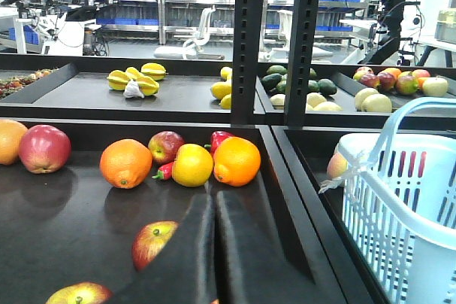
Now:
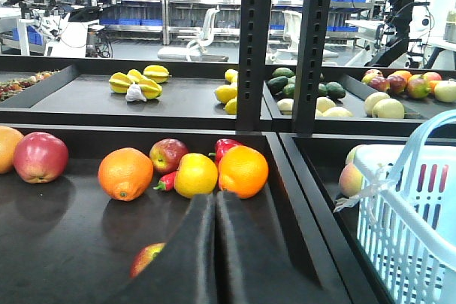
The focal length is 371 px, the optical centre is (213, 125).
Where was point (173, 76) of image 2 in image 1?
[170, 74]
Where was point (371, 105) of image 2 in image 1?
[360, 100]
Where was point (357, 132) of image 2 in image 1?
[346, 125]
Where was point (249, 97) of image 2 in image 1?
[243, 92]
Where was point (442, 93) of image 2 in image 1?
[430, 89]
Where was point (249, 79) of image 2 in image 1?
[242, 74]
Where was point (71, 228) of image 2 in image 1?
[75, 213]
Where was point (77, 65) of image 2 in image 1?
[76, 63]
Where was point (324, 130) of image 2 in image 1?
[315, 123]
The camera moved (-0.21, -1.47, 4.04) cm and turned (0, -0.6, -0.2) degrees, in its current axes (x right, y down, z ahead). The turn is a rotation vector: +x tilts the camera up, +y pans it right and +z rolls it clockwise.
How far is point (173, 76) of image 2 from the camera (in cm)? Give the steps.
Match in image 1: (170, 74)
Lens distortion: small
Corrected for the turn = (170, 74) rotated by (0, 0.6, 0.2) degrees = (174, 74)
Shift in y = 74 - 76 = -2 px, too small to triangulate
Depth: about 158.1 cm
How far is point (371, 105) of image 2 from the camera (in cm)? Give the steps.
Match in image 1: (360, 100)
Lens distortion: small
Corrected for the turn = (360, 100) rotated by (0, 0.6, 0.2) degrees = (365, 100)
Shift in x = 365 - 371 = -6 px, too small to triangulate
Depth: about 111.0 cm
